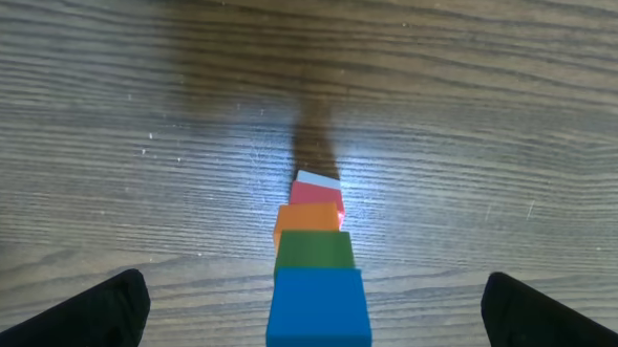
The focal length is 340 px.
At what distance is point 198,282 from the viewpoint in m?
0.234

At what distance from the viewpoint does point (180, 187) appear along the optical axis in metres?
0.210

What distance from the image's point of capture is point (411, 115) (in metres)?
0.193

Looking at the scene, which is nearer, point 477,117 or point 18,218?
point 477,117

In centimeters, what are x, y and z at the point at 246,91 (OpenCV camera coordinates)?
(-3.4, -4.5, 19.1)

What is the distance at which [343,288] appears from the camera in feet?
0.352

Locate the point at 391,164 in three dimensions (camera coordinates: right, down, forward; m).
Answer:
(0.049, -0.006, 0.202)

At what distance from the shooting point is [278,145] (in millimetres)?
200

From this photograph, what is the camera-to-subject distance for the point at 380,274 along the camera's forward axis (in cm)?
22.9

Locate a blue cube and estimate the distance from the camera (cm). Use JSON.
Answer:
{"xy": [318, 310], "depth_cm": 10.1}

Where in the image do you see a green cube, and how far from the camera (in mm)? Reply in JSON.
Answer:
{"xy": [315, 250], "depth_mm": 123}

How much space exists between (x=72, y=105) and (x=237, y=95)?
0.093 meters

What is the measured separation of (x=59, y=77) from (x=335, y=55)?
15.0cm

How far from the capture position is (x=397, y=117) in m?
0.193

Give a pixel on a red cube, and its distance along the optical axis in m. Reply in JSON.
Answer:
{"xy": [318, 194], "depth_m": 0.175}

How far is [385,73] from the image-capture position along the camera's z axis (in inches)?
7.30

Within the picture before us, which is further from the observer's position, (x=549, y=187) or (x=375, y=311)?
(x=375, y=311)

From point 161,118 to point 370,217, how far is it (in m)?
0.137

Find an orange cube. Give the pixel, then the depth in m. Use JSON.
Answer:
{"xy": [310, 217], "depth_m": 0.145}

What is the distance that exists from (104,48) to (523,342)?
0.716 ft

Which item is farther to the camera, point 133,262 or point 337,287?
point 133,262
